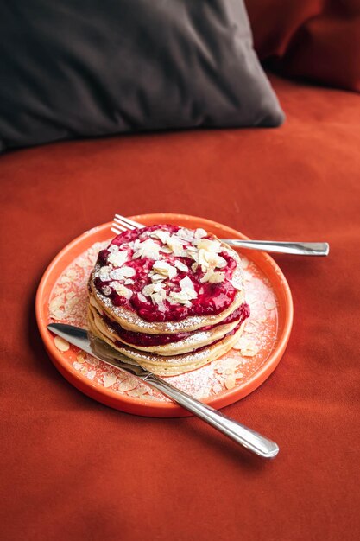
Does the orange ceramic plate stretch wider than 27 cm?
no
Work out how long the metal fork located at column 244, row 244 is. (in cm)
20.0 cm
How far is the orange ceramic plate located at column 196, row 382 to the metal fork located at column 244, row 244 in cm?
16.0 cm
